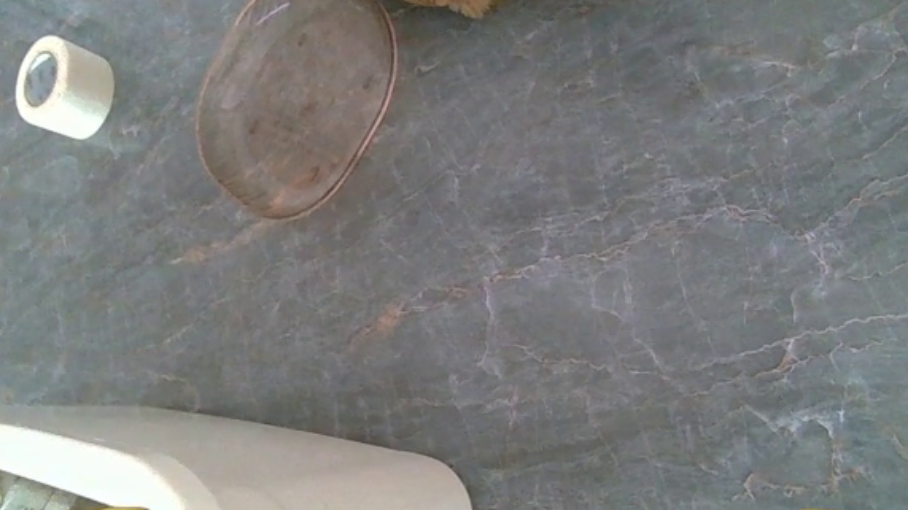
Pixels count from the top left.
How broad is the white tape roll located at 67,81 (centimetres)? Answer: 7.2 centimetres
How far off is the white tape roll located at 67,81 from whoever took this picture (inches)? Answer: 17.6 inches
